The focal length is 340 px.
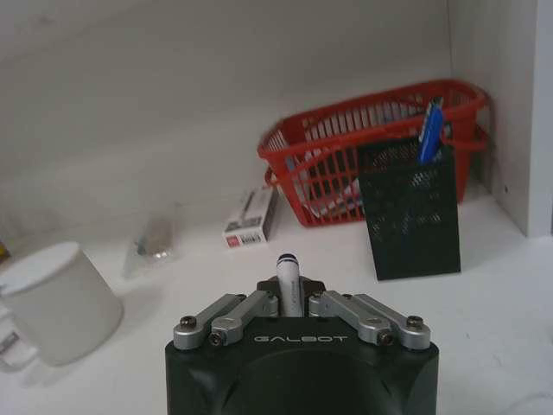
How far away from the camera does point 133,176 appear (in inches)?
25.59

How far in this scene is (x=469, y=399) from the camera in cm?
20.3

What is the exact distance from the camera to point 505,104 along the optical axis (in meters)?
0.305

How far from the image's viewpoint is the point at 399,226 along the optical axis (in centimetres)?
28.4

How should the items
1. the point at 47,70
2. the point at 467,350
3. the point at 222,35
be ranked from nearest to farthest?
the point at 467,350
the point at 222,35
the point at 47,70

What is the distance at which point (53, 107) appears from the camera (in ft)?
2.007

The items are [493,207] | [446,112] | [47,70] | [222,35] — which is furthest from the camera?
[47,70]

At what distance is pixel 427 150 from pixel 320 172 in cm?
12.2

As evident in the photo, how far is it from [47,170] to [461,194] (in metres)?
0.745

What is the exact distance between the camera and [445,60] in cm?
45.6

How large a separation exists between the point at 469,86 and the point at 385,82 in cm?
12.9

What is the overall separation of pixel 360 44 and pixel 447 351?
1.322 ft

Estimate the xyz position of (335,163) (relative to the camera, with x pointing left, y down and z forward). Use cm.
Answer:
(-6.9, -5.0, 36.9)

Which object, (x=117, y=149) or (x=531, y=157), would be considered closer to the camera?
(x=531, y=157)

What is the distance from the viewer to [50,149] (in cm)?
65.9

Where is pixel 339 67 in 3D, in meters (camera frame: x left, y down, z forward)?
(-0.097, -0.205, 0.486)

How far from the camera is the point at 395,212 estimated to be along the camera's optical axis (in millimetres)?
278

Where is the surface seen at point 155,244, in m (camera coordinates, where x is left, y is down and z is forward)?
(0.174, 0.051, 0.501)

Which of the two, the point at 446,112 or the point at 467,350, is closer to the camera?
the point at 467,350

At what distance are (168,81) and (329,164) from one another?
329mm

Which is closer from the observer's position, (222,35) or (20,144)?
(222,35)

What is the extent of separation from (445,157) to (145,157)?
52.3 centimetres

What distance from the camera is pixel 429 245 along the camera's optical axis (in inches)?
11.29
